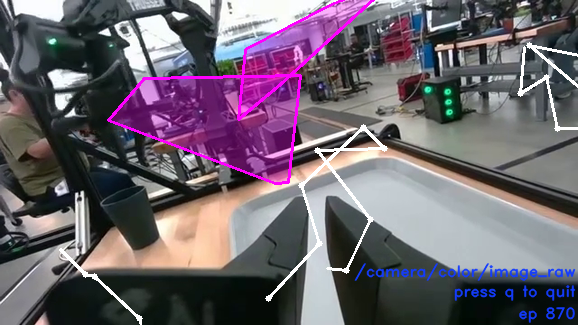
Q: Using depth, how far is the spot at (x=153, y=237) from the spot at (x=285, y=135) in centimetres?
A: 211 cm
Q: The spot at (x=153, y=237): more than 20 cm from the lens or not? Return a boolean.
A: true
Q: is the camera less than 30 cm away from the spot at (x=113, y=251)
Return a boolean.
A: false
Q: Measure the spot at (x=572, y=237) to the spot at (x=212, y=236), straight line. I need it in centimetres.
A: 48 cm
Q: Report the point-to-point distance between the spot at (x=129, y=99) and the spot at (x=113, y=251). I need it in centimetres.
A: 30 cm
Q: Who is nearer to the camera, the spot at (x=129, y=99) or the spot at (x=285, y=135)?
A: the spot at (x=129, y=99)
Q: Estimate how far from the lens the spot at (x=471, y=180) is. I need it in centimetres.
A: 46 cm
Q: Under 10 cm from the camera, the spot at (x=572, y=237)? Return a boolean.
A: false
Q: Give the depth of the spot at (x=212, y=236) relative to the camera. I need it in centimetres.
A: 52 cm
